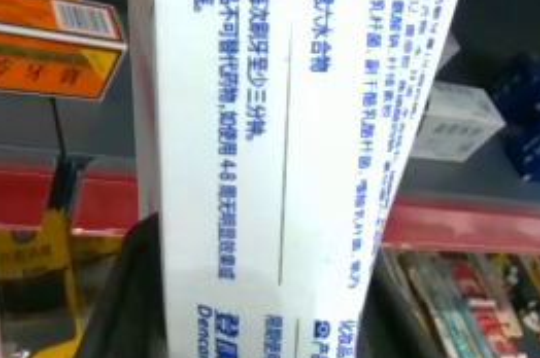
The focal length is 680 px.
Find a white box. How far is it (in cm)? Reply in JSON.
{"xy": [464, 120], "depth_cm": 52.0}
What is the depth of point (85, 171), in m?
0.380
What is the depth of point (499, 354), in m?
1.130
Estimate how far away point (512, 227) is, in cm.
58.6
